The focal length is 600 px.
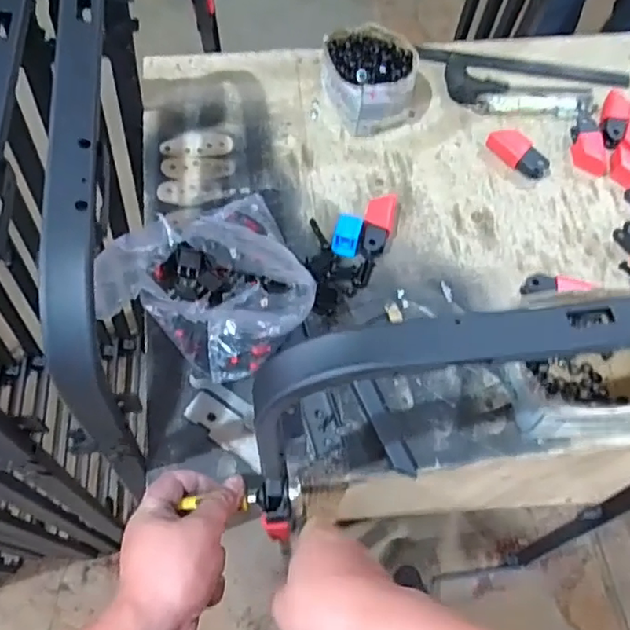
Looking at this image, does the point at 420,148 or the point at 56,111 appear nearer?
the point at 56,111

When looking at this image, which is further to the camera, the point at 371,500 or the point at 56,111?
the point at 371,500

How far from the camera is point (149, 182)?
778 millimetres

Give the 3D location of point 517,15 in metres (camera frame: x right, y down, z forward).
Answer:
(0.342, -0.507, 1.008)

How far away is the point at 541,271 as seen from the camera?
0.754 m

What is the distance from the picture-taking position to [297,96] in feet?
2.809

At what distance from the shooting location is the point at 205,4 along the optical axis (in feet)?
2.684

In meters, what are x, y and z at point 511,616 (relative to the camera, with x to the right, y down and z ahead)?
(0.414, 0.633, 1.252)

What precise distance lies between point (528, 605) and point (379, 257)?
3.082ft

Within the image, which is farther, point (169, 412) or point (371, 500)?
point (371, 500)

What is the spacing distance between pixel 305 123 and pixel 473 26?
1.788 ft

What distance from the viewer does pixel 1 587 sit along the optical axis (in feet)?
4.023

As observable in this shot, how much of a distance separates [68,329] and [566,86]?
0.839 metres

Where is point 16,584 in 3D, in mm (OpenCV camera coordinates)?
(-627, 564, 1249)

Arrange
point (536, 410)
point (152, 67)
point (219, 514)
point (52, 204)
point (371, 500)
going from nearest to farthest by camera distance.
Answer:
point (52, 204)
point (219, 514)
point (536, 410)
point (152, 67)
point (371, 500)

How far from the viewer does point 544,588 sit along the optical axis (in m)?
1.273

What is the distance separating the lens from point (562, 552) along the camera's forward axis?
4.305 feet

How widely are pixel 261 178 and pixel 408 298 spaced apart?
0.829 feet

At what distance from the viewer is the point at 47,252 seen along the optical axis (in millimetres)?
360

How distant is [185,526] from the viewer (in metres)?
0.417

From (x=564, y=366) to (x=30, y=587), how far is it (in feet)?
3.797

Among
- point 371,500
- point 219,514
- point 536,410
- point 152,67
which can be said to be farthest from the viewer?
point 371,500

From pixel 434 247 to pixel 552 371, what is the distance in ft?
0.680
